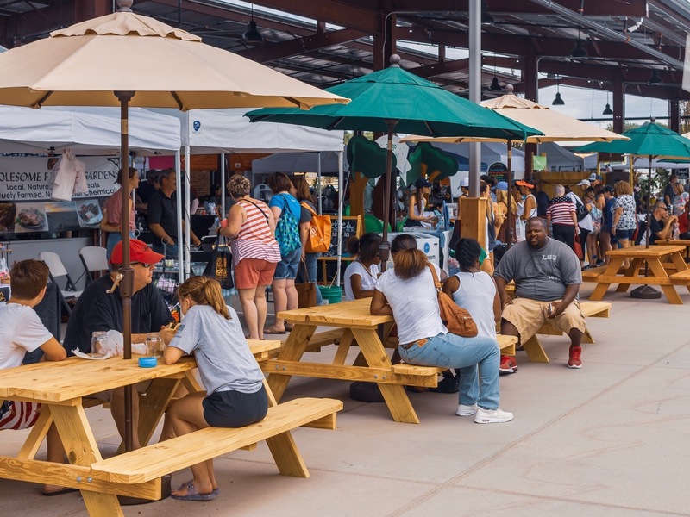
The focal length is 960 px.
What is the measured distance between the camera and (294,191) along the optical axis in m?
10.8

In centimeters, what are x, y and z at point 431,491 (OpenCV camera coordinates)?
(44, 119, 490)

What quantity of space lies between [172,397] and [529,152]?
1875 centimetres

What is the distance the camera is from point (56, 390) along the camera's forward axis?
4019 mm

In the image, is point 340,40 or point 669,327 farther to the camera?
point 340,40

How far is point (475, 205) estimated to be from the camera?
10534 mm

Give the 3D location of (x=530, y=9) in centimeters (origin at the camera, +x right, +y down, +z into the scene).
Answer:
(338, -454, 1744)

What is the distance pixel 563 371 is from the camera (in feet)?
26.8

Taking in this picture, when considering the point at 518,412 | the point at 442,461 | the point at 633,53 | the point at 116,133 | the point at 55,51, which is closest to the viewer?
the point at 55,51

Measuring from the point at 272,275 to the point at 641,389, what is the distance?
3.50 m

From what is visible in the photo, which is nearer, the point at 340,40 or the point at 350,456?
the point at 350,456

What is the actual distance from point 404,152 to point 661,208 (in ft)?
14.9

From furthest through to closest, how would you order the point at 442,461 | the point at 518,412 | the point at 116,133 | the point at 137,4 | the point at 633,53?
the point at 633,53 > the point at 137,4 > the point at 116,133 > the point at 518,412 > the point at 442,461

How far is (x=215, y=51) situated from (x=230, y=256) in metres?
4.98

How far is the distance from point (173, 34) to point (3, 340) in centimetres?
174

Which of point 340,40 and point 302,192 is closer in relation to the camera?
point 302,192

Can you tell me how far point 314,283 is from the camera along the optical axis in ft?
34.9

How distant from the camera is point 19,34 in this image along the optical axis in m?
18.4

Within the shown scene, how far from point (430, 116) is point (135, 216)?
6062 mm

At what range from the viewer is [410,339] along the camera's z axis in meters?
6.29

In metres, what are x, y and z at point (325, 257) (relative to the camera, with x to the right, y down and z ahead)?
(-0.26, -0.02, 13.00)

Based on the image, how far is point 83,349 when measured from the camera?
5.11m

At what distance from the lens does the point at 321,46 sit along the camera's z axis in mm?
20162
